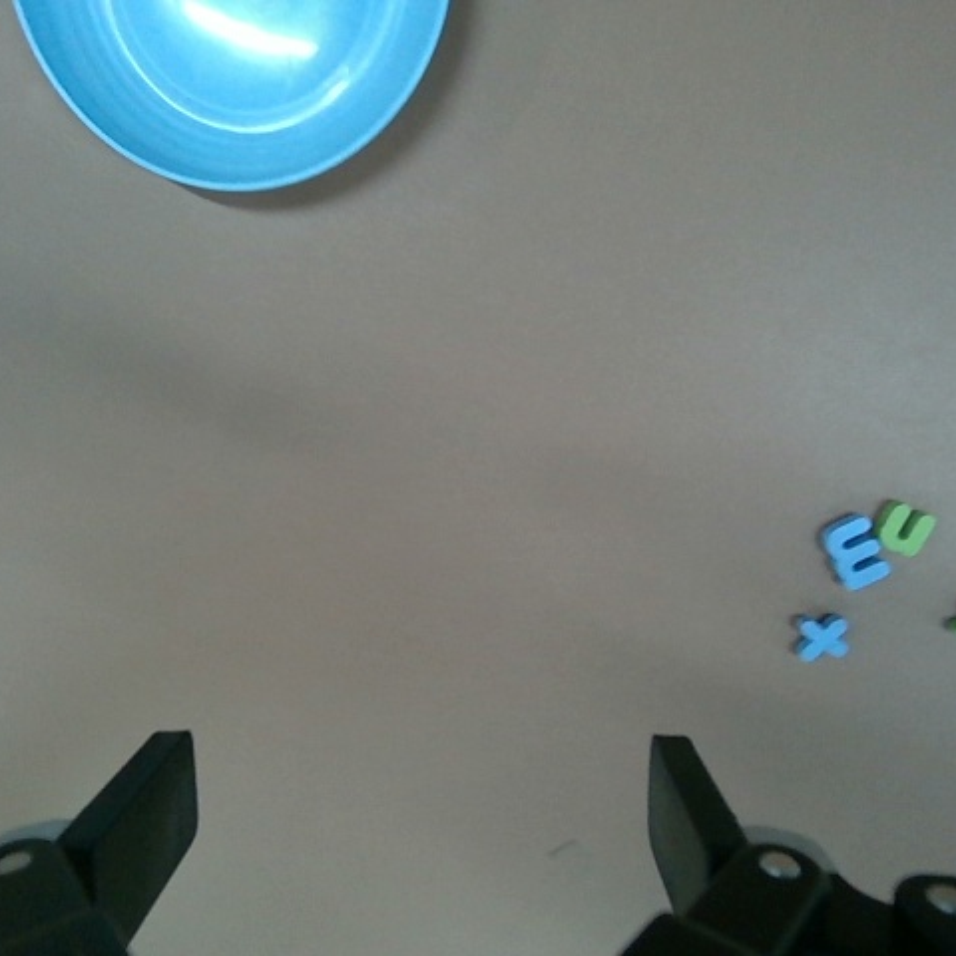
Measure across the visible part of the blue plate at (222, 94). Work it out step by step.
Actual span ≈ 15.8 cm
Edges: (62, 95), (407, 95)
Span in pixels = 407 − 62 = 345 px
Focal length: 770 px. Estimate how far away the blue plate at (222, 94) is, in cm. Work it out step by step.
Depth = focal length × actual span / span in pixels = 770 × 15.8 / 345 = 35.3 cm
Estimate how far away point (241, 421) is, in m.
0.407
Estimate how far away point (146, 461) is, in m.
0.416
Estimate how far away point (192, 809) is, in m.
0.153
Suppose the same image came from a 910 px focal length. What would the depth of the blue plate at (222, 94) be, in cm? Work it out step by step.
Depth = focal length × actual span / span in pixels = 910 × 15.8 / 345 = 41.7 cm
